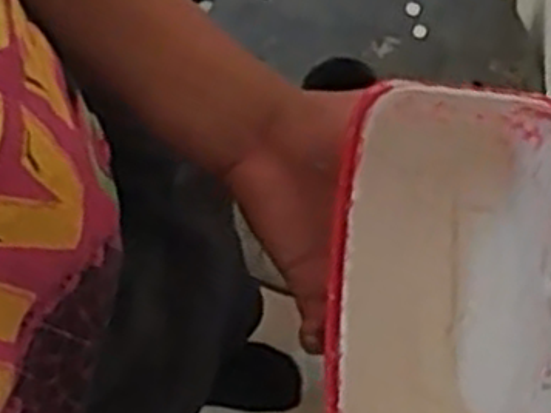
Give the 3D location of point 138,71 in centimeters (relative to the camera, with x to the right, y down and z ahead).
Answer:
(-6.5, -6.5, 50.5)

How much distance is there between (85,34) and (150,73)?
0.035 m

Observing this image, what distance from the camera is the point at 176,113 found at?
20.06 inches

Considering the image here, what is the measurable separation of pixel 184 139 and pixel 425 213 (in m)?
0.123

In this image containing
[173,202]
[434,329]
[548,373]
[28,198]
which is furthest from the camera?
[173,202]

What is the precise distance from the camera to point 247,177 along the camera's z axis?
0.519 metres

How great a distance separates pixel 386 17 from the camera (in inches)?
51.61

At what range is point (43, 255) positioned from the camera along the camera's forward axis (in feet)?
1.369

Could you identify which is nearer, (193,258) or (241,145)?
(241,145)

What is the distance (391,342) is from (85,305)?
0.456 feet

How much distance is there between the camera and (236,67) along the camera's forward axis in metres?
0.518

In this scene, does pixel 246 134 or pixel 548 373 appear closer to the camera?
pixel 548 373

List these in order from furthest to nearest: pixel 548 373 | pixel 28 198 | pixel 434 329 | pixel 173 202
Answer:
pixel 173 202, pixel 434 329, pixel 548 373, pixel 28 198

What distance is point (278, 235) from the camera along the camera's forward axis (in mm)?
522

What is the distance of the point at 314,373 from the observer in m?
1.544

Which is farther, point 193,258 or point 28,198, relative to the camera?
point 193,258

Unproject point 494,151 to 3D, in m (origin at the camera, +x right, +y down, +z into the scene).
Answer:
(0.105, -0.026, 0.493)

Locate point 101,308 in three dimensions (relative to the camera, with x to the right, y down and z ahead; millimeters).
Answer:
(-74, 44, 450)

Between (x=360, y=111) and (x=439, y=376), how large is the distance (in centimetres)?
13.2

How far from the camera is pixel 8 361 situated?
16.19 inches

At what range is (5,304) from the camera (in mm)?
402

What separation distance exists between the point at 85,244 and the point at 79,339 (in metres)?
0.042

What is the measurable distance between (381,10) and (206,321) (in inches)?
30.18
